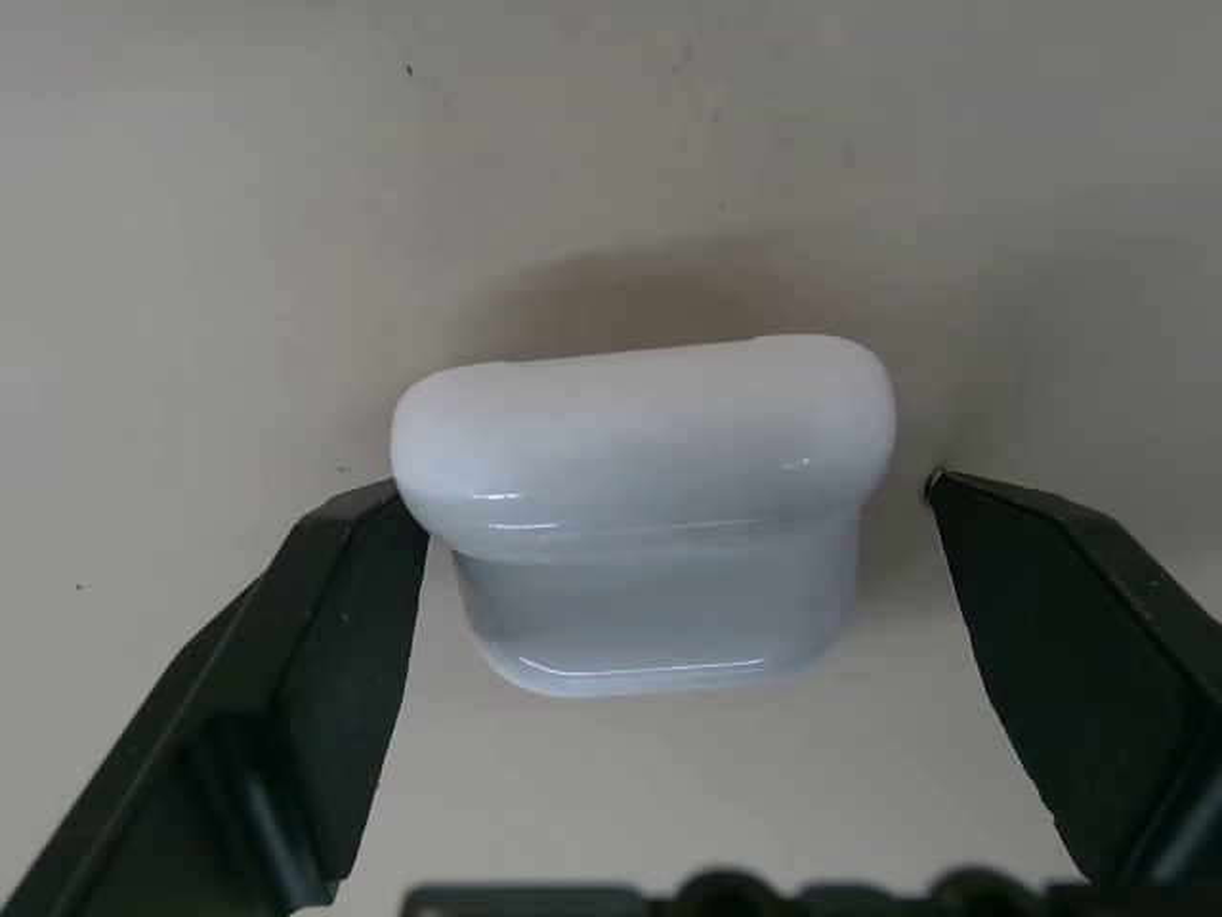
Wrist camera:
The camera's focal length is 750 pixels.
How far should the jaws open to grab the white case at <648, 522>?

45 millimetres

